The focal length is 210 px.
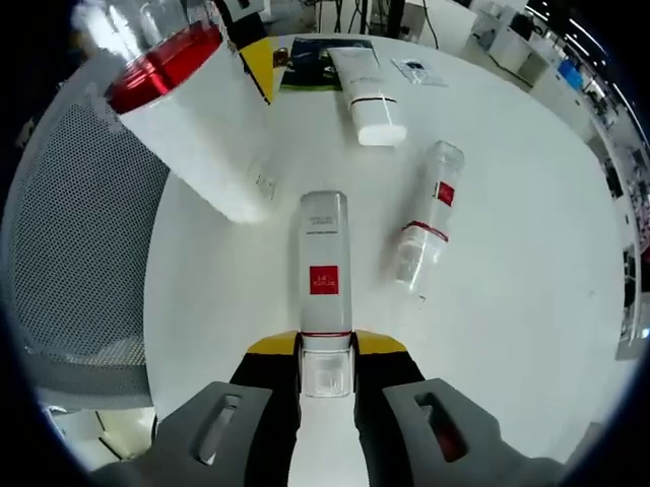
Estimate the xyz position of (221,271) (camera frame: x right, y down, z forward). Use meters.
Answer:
(-0.076, 0.023, 0.141)

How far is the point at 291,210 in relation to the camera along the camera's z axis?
0.152m

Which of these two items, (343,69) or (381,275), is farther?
(343,69)

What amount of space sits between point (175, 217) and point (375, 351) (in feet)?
0.596

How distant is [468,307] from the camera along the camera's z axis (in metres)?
0.132

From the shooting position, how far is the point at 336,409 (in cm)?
11.6

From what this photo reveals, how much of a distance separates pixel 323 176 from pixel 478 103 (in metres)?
0.253

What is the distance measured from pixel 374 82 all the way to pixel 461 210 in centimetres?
13.7

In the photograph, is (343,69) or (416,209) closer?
(416,209)

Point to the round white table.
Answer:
[528, 264]

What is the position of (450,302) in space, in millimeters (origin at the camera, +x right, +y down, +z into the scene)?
(90, 46, 133)

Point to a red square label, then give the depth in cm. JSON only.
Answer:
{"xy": [323, 279], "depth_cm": 10.5}

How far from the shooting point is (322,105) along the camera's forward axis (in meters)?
0.181

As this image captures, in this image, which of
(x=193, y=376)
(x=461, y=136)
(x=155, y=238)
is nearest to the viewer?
(x=193, y=376)

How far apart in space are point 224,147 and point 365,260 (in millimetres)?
108

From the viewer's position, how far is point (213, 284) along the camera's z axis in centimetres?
13.9

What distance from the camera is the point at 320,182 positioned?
0.517 ft

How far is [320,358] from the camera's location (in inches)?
3.78

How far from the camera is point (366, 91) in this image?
0.150 m
